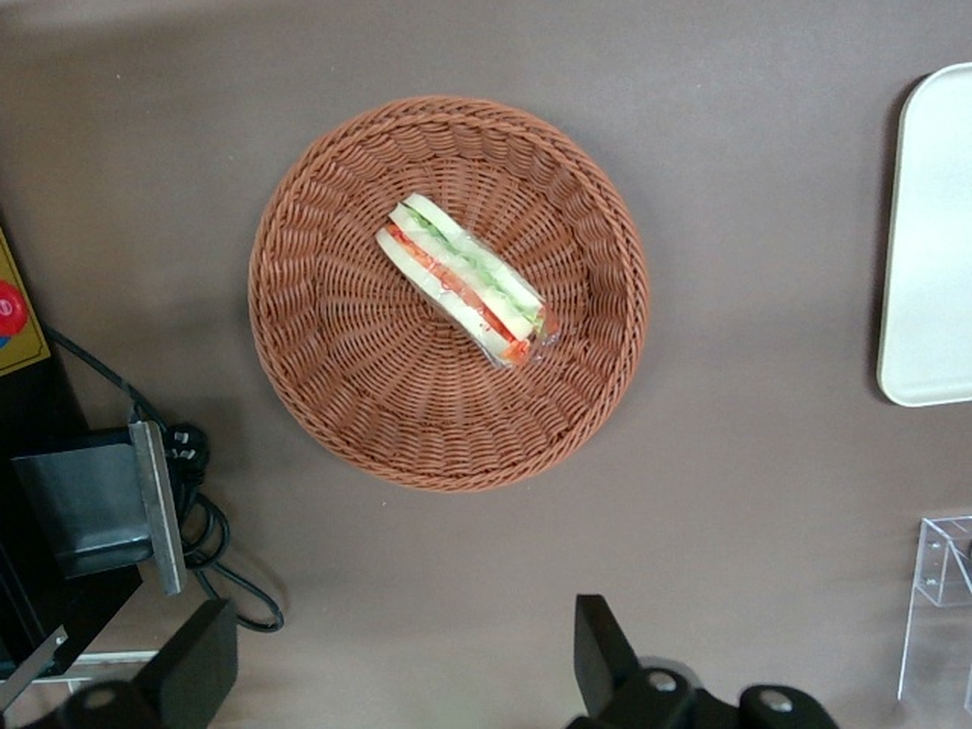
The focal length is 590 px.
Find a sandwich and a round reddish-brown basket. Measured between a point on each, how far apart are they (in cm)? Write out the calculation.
Sandwich: at (463, 283), depth: about 38.5 cm
Round reddish-brown basket: at (334, 381), depth: about 48.7 cm
Gap across the image: about 12.9 cm
Depth gap = 48.7 - 38.5 = 10.2 cm
Total distance = sqrt(gap across the image^2 + depth gap^2) = sqrt(12.9^2 + 10.2^2) = 16.4 cm
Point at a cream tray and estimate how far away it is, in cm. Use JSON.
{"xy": [927, 227], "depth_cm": 46.1}
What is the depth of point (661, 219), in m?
0.47
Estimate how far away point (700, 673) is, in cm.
59.8
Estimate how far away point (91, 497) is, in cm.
47.4
